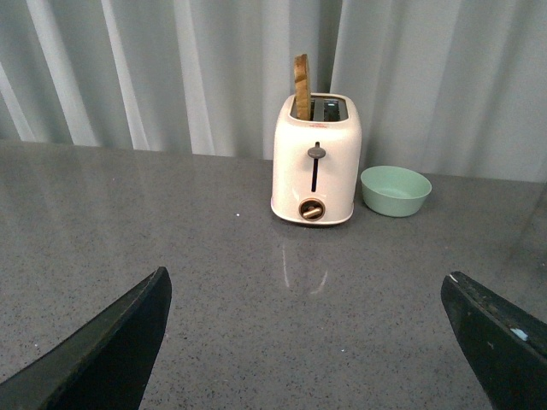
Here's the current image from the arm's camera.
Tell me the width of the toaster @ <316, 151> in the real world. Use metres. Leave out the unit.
0.123
